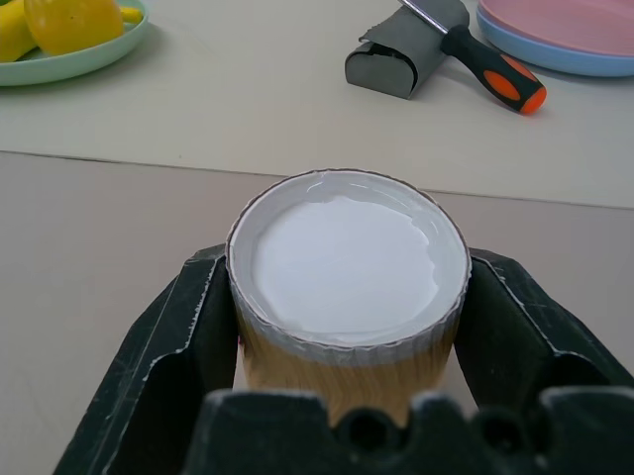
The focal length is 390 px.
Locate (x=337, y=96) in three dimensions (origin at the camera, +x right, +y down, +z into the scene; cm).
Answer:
(2.0, -11.5, 31.9)

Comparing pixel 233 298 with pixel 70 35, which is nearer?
pixel 233 298

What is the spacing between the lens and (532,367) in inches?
2.46

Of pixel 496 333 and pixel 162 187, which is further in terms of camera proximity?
pixel 162 187

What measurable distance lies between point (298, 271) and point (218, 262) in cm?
1.8

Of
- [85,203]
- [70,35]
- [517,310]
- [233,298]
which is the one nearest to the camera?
[517,310]

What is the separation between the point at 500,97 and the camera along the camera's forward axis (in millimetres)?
302

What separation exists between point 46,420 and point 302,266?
0.118 meters

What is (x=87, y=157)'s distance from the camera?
251 millimetres

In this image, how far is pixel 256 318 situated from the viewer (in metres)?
0.074

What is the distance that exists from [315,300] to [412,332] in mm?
19

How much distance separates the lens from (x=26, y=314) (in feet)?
0.542

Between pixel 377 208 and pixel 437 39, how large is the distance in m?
0.290

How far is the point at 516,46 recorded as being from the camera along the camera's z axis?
34.3 centimetres

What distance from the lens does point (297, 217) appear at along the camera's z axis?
0.095 meters

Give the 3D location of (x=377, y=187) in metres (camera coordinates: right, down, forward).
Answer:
(0.017, -0.013, 0.101)

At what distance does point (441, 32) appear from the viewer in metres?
0.324

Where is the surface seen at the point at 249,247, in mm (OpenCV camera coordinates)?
(-14, 2, 87)

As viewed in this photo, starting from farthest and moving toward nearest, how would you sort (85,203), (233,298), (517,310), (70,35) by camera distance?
(70,35) > (85,203) > (233,298) > (517,310)

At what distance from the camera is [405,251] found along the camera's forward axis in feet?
0.288

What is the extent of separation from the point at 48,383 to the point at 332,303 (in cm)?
12.8

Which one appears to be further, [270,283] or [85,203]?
[85,203]

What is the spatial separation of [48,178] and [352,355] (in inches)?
9.54
